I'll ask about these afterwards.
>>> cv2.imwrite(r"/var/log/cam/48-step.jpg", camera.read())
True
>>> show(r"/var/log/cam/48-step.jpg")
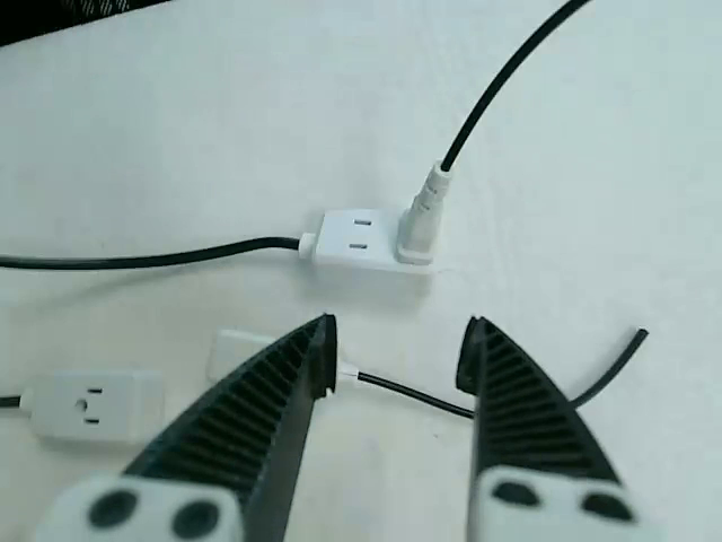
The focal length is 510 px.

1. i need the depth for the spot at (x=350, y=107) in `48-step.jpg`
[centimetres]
Roughly 22.4cm.
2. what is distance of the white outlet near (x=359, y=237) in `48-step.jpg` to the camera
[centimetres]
19.7cm, roughly.
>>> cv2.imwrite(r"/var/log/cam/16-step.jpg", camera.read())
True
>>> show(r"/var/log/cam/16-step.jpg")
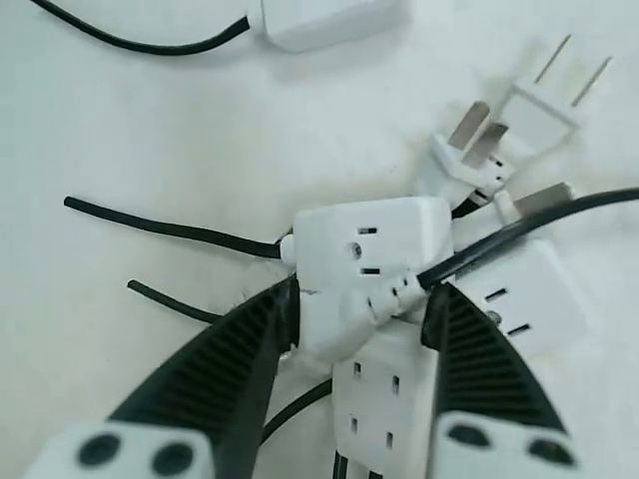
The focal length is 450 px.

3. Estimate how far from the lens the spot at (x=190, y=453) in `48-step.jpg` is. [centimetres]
Its depth is about 8.5cm.
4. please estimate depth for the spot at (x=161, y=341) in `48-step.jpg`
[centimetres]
The spot at (x=161, y=341) in `48-step.jpg` sits about 22.2cm away.
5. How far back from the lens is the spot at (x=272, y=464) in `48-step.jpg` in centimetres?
Roughly 8.9cm from the viewpoint.
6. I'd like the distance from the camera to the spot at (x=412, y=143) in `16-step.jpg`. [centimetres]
The spot at (x=412, y=143) in `16-step.jpg` sits about 15.4cm away.
